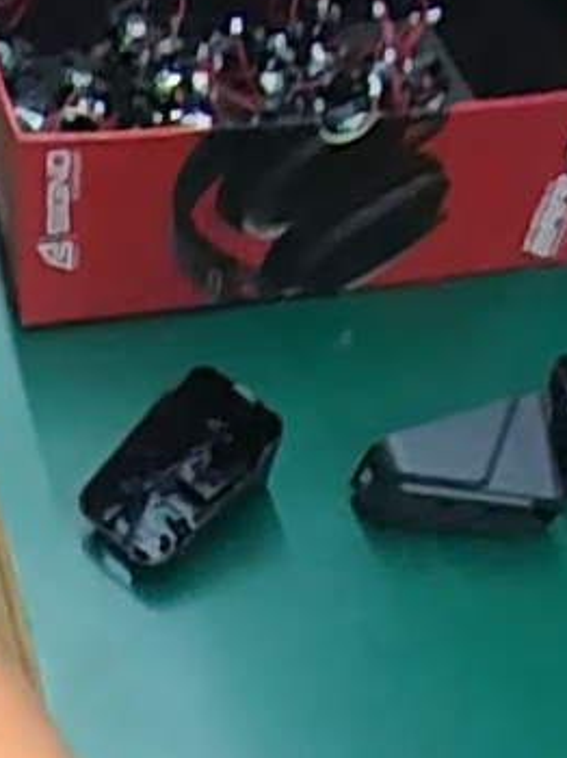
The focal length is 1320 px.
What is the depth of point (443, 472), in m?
0.44
